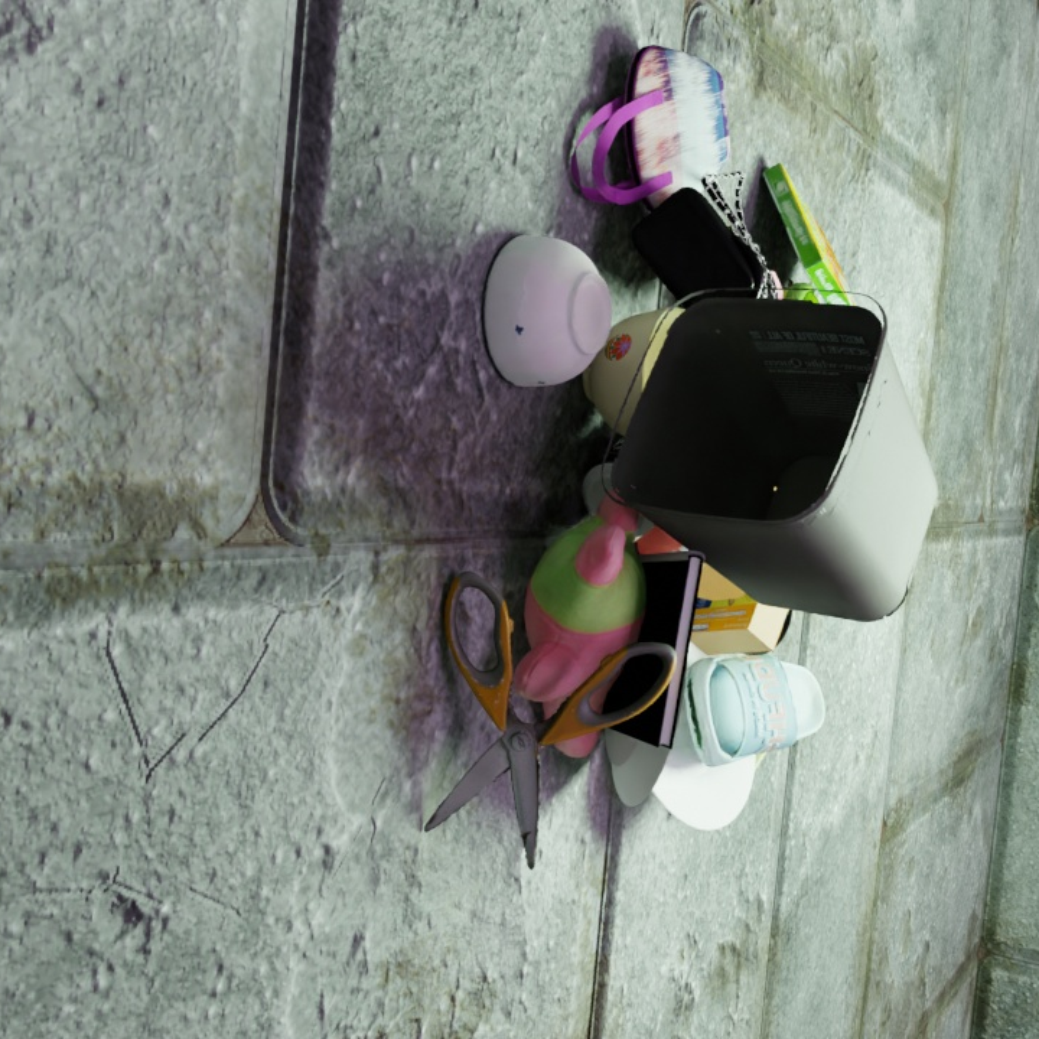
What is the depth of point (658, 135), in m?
1.060
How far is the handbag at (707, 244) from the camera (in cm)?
112.6
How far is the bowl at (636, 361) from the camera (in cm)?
110.0
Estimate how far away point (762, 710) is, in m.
1.275
